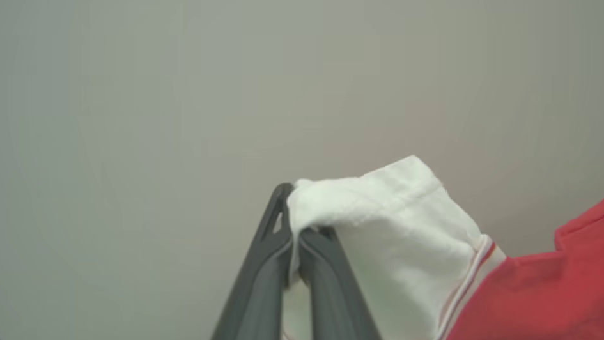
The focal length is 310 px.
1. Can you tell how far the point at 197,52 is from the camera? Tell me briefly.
0.327 metres.
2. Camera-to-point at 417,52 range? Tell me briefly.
0.369 metres.
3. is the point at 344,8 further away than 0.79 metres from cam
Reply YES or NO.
NO
